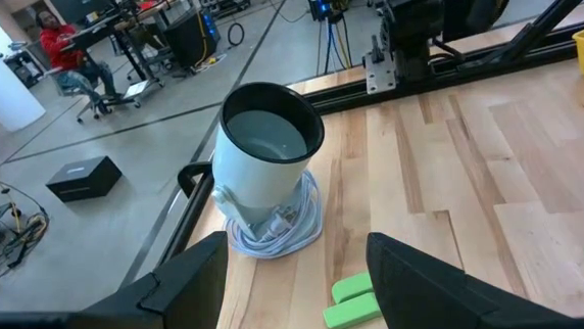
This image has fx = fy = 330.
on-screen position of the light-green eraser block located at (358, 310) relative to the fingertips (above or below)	Below.
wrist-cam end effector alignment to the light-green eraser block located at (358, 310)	Right 79 mm, down 168 mm.
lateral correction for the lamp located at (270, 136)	Left 8 mm.
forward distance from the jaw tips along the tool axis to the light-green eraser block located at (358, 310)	166 mm.
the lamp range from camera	419 mm.
